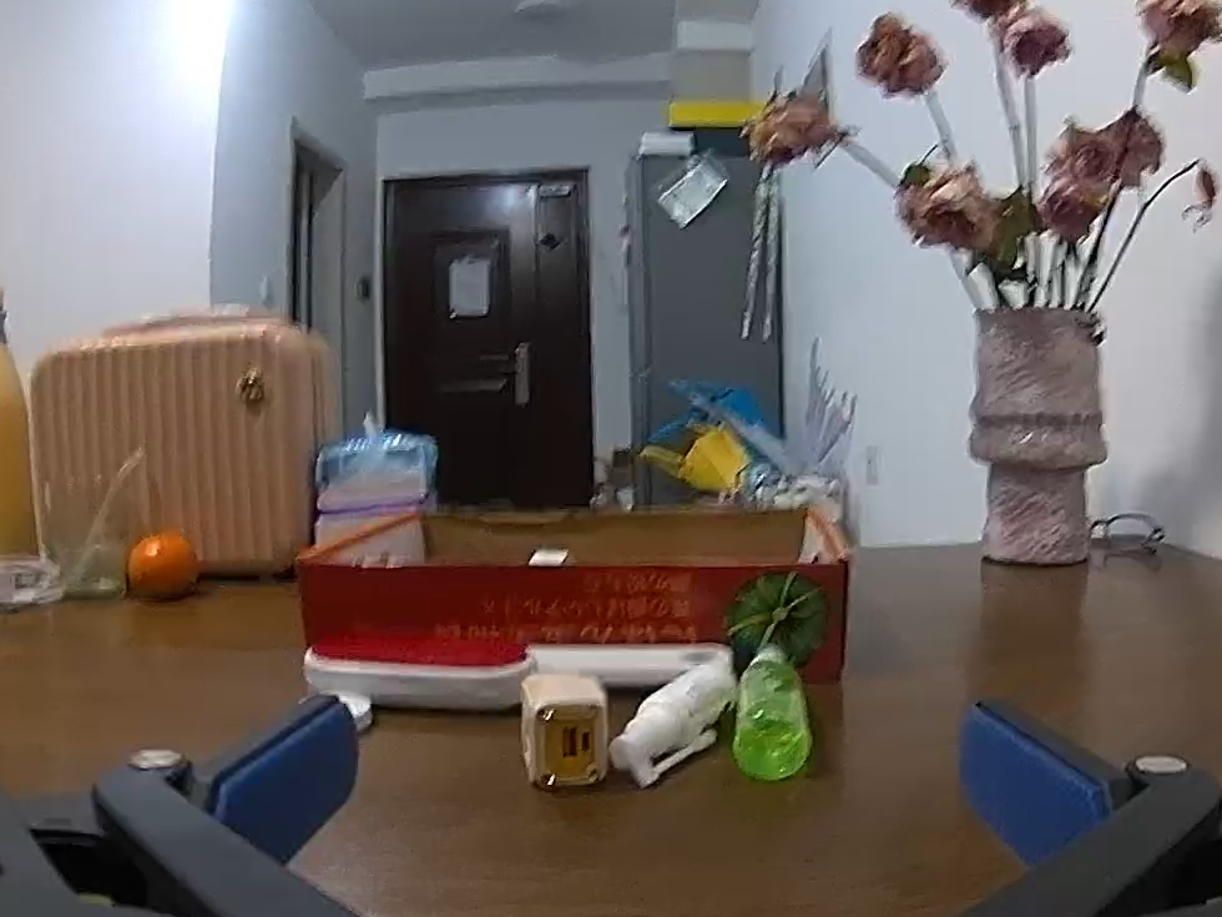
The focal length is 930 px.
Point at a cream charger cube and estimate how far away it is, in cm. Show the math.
Location: (560, 729)
Endpoints: (520, 731), (609, 731)
Apparent size = 609 − 520 = 89 px
Actual size ≈ 3.7 cm
Depth = focal length × actual size ÷ apparent size = 930 × 3.7 ÷ 89 = 38.7 cm
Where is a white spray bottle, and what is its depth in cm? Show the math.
Location: (678, 716)
Endpoints: (658, 689), (700, 751)
Apparent size = √((700 − 658)² + (751 − 689)²) = 75 px
Actual size ≈ 3.4 cm
Depth = focal length × actual size ÷ apparent size = 930 × 3.4 ÷ 75 = 42.2 cm
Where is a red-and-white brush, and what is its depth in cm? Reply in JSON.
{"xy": [417, 673], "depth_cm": 46.1}
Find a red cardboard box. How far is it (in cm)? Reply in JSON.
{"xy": [572, 604], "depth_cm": 51.2}
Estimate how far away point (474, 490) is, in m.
5.110
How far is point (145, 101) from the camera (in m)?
2.686
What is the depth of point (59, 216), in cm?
269.1
